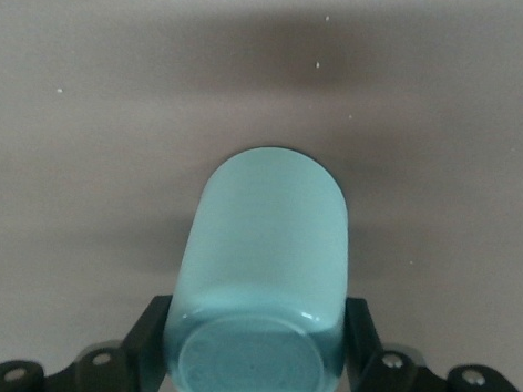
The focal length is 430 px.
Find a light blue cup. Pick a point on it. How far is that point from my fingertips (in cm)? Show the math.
Where the fingertips would meet: at (262, 319), depth ≈ 16.4 cm
Light blue cup: at (255, 356), depth ≈ 12.5 cm
Ahead = object depth − fingertip depth = 12.5 − 16.4 = -3.9 cm
Right of the fingertips ≈ 0.0 cm
Down from the fingertips ≈ -0.3 cm
Straight-line distance = √(ahead² + right² + down²) = √((-3.9)² + 0.0² + (-0.3)²) = 3.9 cm
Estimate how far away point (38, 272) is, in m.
0.22
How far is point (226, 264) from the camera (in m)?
0.13
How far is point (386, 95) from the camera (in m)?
0.18
